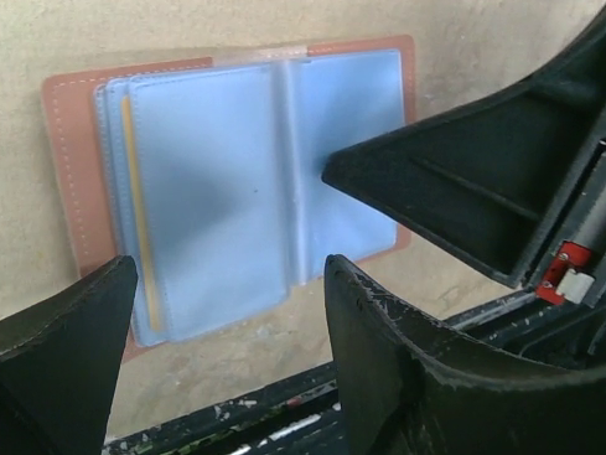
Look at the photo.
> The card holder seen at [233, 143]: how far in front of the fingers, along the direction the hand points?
50 mm.
